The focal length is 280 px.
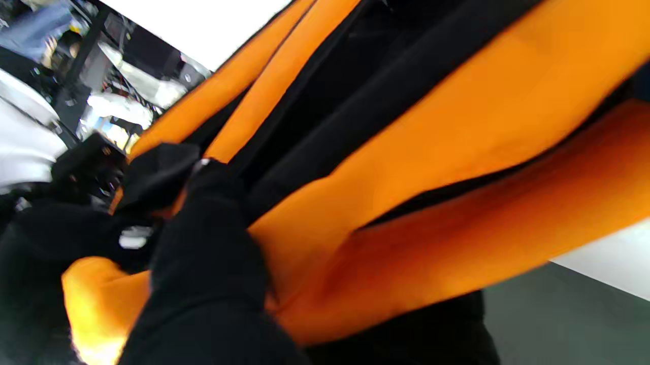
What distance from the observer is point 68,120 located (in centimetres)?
92.9

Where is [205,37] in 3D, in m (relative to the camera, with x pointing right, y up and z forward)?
(-0.254, 0.351, 0.620)

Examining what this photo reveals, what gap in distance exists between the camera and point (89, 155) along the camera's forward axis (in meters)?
0.187

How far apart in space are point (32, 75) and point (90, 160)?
1.008 metres

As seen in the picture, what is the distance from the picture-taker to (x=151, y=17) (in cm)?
64.7

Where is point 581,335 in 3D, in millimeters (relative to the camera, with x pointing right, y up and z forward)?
(397, -214, 412)

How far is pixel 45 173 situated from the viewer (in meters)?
0.185

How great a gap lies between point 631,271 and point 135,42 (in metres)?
1.392

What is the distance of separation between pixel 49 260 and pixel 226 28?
1.800 feet

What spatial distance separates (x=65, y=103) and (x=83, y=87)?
4.64 inches

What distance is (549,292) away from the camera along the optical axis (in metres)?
0.459

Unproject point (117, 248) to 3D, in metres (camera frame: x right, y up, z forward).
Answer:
(-0.098, -0.026, 0.133)

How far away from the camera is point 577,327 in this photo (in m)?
0.419

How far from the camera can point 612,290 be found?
1.361ft

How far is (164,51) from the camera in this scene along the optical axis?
3.328 ft

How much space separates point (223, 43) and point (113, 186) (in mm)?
524

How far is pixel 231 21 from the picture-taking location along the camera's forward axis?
505 mm

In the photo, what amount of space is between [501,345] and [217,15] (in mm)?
761
